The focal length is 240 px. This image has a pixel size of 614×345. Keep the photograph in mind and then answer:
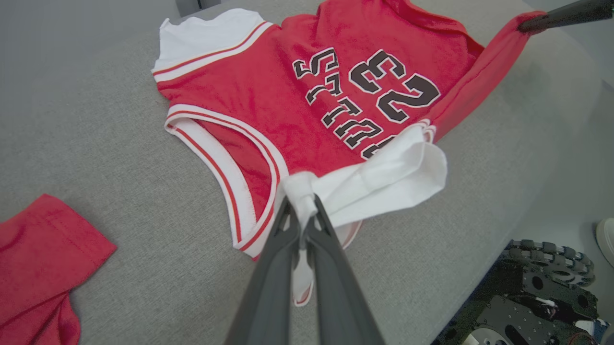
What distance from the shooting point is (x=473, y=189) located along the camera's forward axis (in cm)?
24.9

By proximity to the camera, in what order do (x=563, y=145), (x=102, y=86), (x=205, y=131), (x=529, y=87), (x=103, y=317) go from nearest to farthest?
(x=103, y=317)
(x=205, y=131)
(x=102, y=86)
(x=563, y=145)
(x=529, y=87)

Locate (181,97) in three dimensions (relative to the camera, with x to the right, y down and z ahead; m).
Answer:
(-0.125, -0.085, 0.229)

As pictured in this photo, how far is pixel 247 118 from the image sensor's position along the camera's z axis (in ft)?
0.776

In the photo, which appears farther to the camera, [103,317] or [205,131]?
[205,131]

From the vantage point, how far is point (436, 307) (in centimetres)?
19.8

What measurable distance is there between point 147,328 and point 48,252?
9.2 centimetres

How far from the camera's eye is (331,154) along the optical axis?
0.754 ft

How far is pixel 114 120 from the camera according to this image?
0.231 meters

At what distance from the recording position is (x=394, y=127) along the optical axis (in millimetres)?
253

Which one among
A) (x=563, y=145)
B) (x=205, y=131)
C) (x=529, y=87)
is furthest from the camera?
(x=529, y=87)

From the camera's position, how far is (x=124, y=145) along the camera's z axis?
0.220 metres

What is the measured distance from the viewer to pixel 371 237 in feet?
0.697

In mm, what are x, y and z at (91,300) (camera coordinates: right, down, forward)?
(-163, 89, 169)

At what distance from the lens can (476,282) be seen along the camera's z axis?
0.211 m

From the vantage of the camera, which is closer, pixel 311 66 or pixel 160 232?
pixel 160 232

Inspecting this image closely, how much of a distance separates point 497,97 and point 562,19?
0.099 meters

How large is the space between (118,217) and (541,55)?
605 millimetres

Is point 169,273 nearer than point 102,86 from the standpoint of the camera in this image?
Yes

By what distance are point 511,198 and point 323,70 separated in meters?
0.249

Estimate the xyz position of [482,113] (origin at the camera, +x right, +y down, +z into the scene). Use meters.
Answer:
(0.217, -0.086, 0.287)

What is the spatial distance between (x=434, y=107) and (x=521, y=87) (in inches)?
7.13

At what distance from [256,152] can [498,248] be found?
0.253 metres
